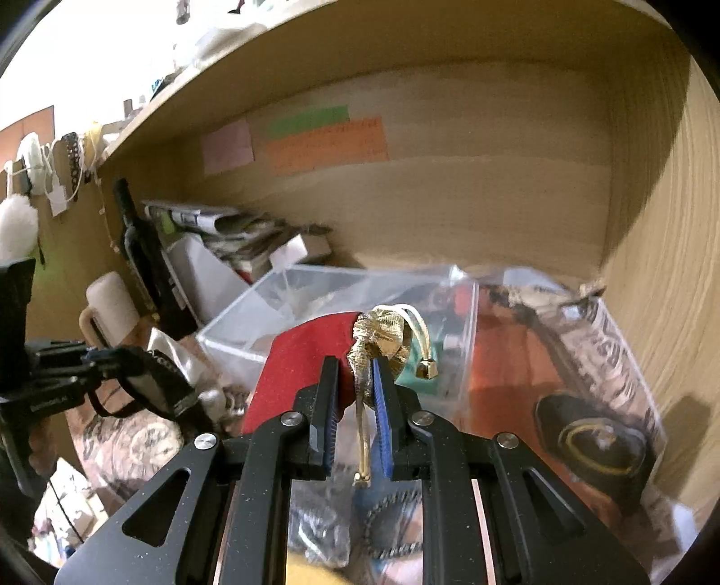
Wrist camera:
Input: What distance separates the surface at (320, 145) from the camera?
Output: Roughly 373 mm.
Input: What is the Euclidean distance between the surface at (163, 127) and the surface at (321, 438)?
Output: Roughly 434 mm.
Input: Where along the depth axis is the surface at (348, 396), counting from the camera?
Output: Roughly 112 mm.
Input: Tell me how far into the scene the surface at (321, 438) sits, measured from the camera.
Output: Roughly 68 mm.
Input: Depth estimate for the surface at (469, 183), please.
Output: Roughly 320 mm.
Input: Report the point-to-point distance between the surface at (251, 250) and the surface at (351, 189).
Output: Roughly 178 mm.
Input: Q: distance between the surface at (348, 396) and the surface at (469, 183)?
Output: Roughly 323 mm.
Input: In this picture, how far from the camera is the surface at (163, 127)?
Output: Roughly 269 mm.
